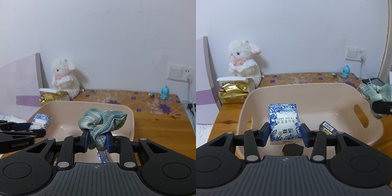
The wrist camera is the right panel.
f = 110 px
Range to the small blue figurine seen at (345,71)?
Estimated at 0.587 metres.

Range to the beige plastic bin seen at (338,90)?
Estimated at 0.325 metres.

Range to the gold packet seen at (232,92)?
Estimated at 0.389 metres.

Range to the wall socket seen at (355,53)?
Estimated at 0.597 metres.

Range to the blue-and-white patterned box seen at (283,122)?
Estimated at 0.155 metres.

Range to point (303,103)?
Estimated at 0.334 metres.

